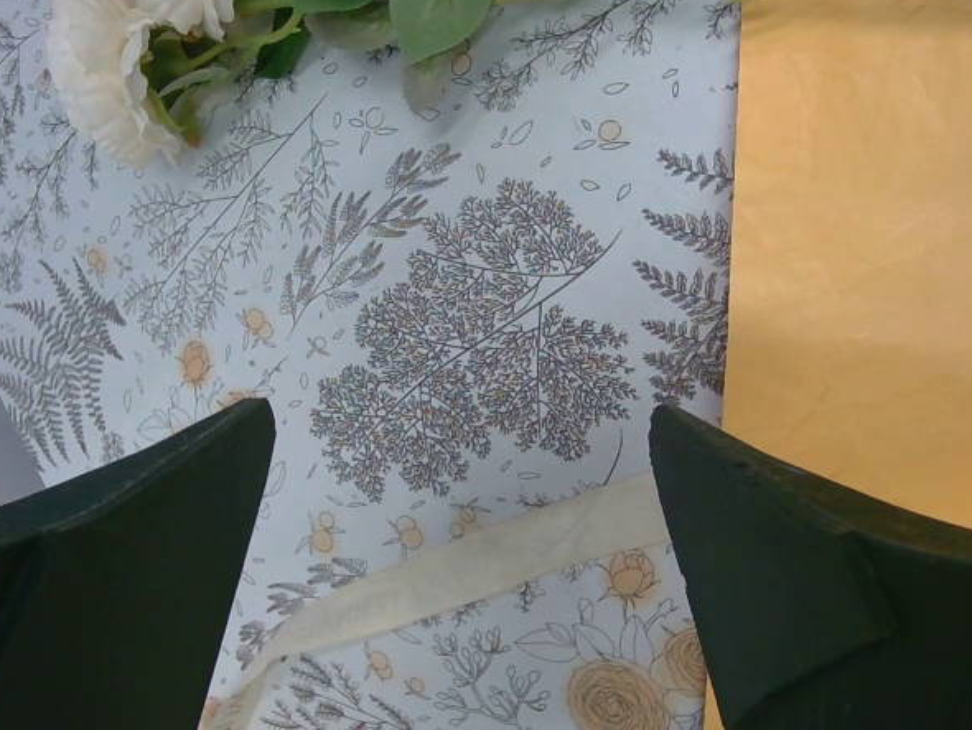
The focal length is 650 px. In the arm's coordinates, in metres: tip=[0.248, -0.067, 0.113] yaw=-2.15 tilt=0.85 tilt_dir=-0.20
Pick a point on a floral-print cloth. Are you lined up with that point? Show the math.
Floral-print cloth: pixel (462, 294)
Spot straight below the gripper: (564, 363)
Error right in the picture ~ -0.041 m
Error up in the picture ~ 0.024 m
Picture right, in the arm's axes = (cos(yaw), sin(yaw)) = (cos(-2.15), sin(-2.15)) = (-0.547, -0.837)
Picture up, in the arm's axes = (-sin(yaw), cos(yaw)) = (0.837, -0.547)
Move = error right * picture right + error up * picture up = -0.041 * (-0.547, -0.837) + 0.024 * (0.837, -0.547) = (0.043, 0.021) m
Target = tip + move = (0.248, -0.067) + (0.043, 0.021) = (0.291, -0.046) m
Length of the move = sqrt(0.043**2 + 0.021**2) = 0.048 m
Lined up (within 0.02 m)? 0.048 >= 0.02, so no
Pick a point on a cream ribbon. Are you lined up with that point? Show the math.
Cream ribbon: pixel (607, 519)
Spot straight below the gripper: (564, 363)
Error right in the picture ~ 0.018 m
Error up in the picture ~ -0.058 m
Picture right, in the arm's axes = (cos(yaw), sin(yaw)) = (cos(-2.15), sin(-2.15)) = (-0.547, -0.837)
Picture up, in the arm's axes = (-sin(yaw), cos(yaw)) = (0.837, -0.547)
Move = error right * picture right + error up * picture up = 0.018 * (-0.547, -0.837) + (-0.058) * (0.837, -0.547) = (-0.058, 0.017) m
Target = tip + move = (0.248, -0.067) + (-0.058, 0.017) = (0.190, -0.050) m
Length of the move = sqrt((-0.058)**2 + 0.017**2) = 0.060 m
Lined up (within 0.02 m)? 0.060 >= 0.02, so no
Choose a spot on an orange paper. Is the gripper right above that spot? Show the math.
Orange paper: pixel (867, 350)
Spot straight below the gripper: (564, 363)
Error right in the picture ~ 0.096 m
Error up in the picture ~ 0.010 m
Picture right, in the arm's axes = (cos(yaw), sin(yaw)) = (cos(-2.15), sin(-2.15)) = (-0.547, -0.837)
Picture up, in the arm's axes = (-sin(yaw), cos(yaw)) = (0.837, -0.547)
Move = error right * picture right + error up * picture up = 0.096 * (-0.547, -0.837) + 0.010 * (0.837, -0.547) = (-0.044, -0.086) m
Target = tip + move = (0.248, -0.067) + (-0.044, -0.086) = (0.204, -0.153) m
Length of the move = sqrt((-0.044)**2 + (-0.086)**2) = 0.097 m
Lined up (within 0.02 m)? 0.097 >= 0.02, so no
